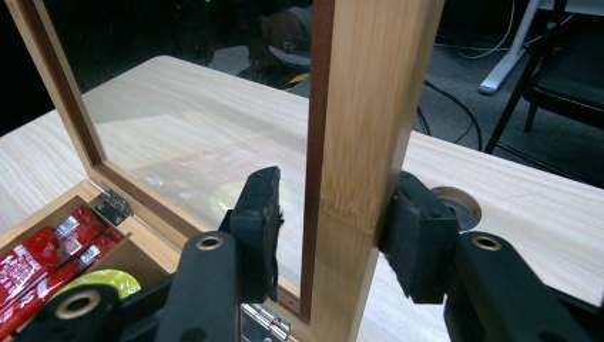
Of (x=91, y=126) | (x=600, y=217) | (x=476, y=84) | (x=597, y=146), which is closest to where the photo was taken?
(x=91, y=126)

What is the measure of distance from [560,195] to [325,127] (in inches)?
11.94

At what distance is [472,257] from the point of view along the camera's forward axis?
63mm

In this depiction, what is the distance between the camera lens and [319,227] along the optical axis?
0.088 metres

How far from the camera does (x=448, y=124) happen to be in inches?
52.68

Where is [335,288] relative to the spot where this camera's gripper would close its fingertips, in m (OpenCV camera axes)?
(0.002, 0.030, -0.018)

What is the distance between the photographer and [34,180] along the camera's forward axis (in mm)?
361

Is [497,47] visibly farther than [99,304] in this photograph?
Yes

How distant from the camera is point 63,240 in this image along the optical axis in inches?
8.23

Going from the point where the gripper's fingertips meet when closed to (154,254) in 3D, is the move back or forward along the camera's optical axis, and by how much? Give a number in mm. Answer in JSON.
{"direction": "forward", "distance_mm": 73}

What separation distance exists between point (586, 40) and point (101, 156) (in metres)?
1.167

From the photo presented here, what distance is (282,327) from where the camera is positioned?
151 millimetres

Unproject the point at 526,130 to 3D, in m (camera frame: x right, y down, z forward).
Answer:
(0.905, -0.162, 1.237)

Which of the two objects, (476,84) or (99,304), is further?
(476,84)

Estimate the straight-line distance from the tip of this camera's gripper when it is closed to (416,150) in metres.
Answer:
0.250

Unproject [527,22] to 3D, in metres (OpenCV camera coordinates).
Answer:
(1.084, -0.712, 1.472)

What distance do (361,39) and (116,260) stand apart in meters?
0.202

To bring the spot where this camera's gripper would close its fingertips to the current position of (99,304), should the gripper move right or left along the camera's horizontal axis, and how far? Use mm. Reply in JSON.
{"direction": "left", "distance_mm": 45}

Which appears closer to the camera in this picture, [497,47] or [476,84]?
[476,84]

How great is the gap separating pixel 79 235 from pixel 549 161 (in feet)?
4.661

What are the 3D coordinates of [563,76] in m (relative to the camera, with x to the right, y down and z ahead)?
(0.646, -0.233, 0.759)

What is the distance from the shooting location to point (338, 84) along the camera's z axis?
2.63 inches

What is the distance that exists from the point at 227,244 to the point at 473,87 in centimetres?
172.3

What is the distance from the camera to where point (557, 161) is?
3.728 ft

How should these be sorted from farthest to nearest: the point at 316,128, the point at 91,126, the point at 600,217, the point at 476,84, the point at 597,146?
the point at 476,84, the point at 597,146, the point at 600,217, the point at 91,126, the point at 316,128

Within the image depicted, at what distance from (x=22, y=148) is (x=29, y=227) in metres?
0.278

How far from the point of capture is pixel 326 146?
75 millimetres
